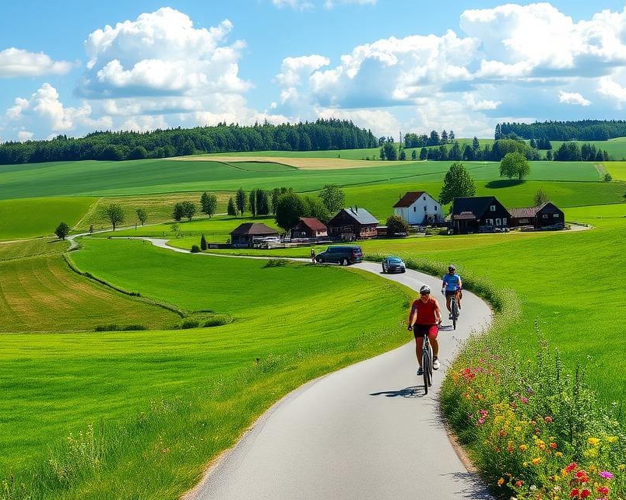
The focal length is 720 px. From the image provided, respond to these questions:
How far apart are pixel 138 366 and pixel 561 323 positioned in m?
16.9

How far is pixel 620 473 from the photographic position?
25.3ft

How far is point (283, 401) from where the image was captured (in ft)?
53.4

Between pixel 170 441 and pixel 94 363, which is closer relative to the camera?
pixel 170 441

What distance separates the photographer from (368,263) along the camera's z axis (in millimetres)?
69483

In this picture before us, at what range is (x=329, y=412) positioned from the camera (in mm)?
14644

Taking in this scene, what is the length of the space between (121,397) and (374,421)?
12233 mm

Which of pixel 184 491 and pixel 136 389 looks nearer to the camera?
pixel 184 491

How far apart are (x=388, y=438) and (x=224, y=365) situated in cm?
1700

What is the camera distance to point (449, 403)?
1439cm

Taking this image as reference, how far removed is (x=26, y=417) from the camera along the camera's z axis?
21.4 metres

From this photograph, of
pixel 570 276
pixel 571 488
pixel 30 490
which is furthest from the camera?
pixel 570 276

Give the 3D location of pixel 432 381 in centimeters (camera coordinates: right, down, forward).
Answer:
(297, 327, 1807)

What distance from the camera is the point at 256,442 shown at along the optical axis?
40.7 ft

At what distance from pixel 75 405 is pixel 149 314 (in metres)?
34.1

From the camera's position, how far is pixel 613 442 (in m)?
8.55

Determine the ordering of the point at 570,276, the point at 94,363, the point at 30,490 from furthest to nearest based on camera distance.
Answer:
the point at 570,276, the point at 94,363, the point at 30,490

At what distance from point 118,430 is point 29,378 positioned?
12425mm

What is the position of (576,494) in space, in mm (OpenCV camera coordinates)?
(2612, 2431, 7254)

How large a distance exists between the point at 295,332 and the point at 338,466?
2730cm

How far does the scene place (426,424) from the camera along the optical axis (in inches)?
525

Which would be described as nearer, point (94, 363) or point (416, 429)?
point (416, 429)

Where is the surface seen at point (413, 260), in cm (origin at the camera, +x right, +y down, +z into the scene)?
(851, 92, 6123)
